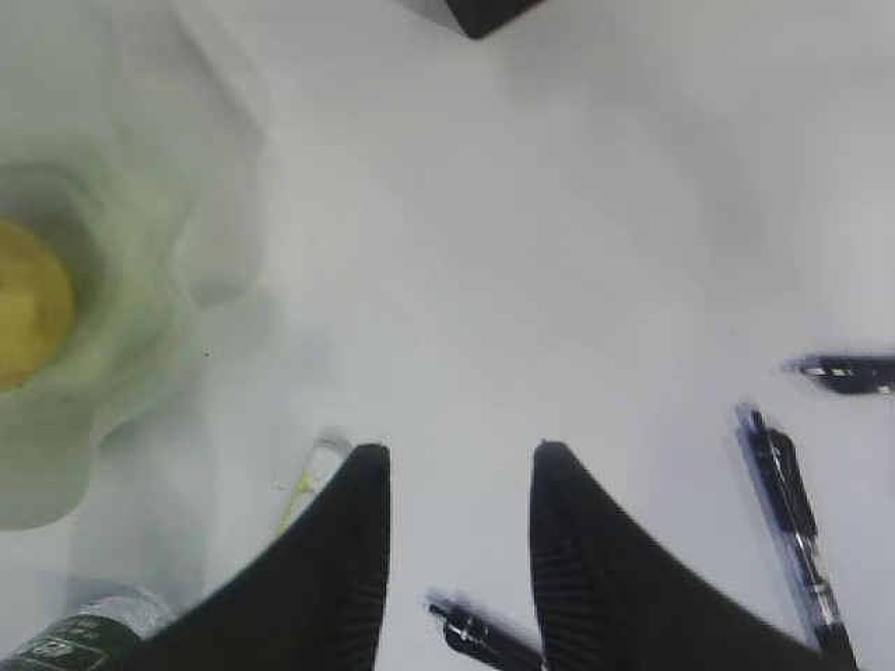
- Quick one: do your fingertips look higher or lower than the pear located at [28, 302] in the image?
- lower
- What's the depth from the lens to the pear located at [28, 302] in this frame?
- about 0.267 m
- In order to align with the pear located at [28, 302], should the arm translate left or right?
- left
